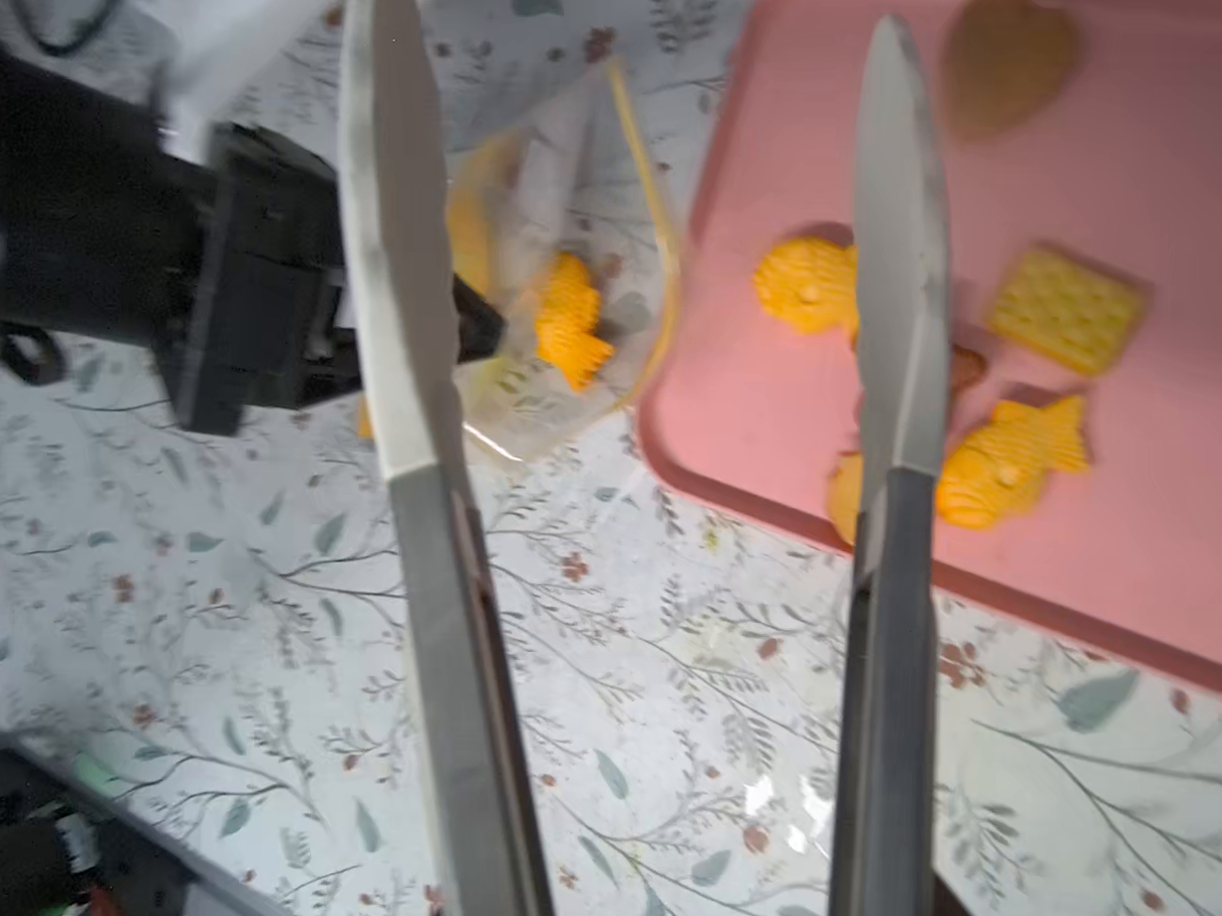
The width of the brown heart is two inches.
